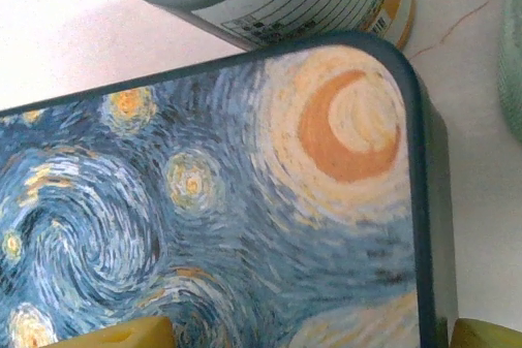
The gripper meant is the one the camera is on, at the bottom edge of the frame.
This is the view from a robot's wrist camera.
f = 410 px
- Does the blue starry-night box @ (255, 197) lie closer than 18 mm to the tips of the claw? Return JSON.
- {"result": false}
